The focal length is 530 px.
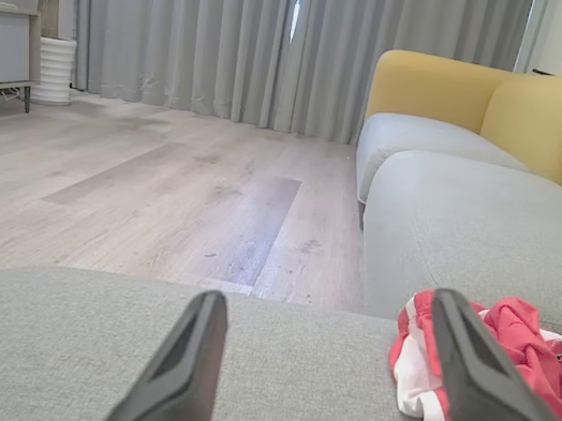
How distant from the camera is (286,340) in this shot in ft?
1.262

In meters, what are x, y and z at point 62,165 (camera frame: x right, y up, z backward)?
(-0.805, 0.161, -2.039)

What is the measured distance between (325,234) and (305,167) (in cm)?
98.4

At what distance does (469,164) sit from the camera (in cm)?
139.4

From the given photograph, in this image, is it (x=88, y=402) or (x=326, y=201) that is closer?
(x=88, y=402)

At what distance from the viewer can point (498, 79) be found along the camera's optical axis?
264.2 centimetres

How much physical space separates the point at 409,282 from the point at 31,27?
2.614 m

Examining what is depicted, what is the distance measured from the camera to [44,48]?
9.788 feet

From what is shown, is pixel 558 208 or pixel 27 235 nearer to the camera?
pixel 558 208

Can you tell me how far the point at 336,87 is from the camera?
362.8 centimetres

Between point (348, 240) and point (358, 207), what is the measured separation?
36.6 cm

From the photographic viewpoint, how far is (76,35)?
3733 millimetres

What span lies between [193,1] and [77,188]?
2214 millimetres

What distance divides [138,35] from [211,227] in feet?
8.145

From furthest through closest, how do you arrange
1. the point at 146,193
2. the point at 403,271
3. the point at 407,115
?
the point at 407,115
the point at 146,193
the point at 403,271

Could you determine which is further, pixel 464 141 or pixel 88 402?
pixel 464 141

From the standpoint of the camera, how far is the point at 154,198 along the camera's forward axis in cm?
184.6

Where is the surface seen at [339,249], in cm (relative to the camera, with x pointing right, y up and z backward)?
(18.7, -12.5, -166.1)

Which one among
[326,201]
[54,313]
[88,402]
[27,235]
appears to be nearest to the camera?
[88,402]

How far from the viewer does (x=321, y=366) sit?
0.349 m

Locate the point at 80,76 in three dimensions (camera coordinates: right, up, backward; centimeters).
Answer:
(-137.0, 91.4, -383.9)

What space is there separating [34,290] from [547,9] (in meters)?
3.394

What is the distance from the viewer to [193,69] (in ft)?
12.220
